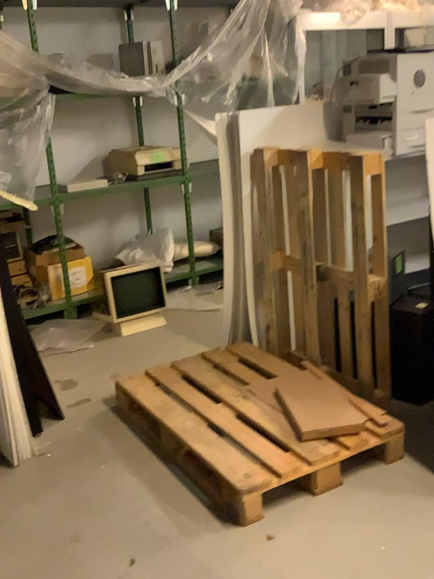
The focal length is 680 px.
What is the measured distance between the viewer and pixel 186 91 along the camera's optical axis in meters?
4.64

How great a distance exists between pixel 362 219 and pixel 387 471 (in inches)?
42.5

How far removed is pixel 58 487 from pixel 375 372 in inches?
58.1

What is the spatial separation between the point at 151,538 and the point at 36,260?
2757mm

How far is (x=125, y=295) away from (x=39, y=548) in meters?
2.23

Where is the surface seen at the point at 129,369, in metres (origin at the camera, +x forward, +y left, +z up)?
(3.86, 0.50, -0.45)

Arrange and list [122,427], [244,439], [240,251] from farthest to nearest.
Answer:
1. [240,251]
2. [122,427]
3. [244,439]

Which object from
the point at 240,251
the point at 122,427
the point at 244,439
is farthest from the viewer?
the point at 240,251

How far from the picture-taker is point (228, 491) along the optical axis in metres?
2.51

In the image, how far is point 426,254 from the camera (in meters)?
3.86

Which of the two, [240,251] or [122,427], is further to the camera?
[240,251]

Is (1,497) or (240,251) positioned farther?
(240,251)

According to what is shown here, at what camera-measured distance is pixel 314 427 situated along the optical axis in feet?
9.11

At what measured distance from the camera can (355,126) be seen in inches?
140

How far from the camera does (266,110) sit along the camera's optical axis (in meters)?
3.64

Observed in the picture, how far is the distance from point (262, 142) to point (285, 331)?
3.33 ft

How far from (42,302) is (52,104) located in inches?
52.6

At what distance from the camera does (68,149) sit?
4540 mm

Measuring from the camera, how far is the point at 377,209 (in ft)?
9.78

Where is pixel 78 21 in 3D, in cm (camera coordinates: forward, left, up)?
(456, 96, 184)

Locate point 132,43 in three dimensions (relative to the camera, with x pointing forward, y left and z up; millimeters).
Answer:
(4850, 618, 1790)

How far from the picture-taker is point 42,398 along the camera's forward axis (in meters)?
3.38

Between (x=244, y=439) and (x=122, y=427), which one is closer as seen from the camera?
(x=244, y=439)
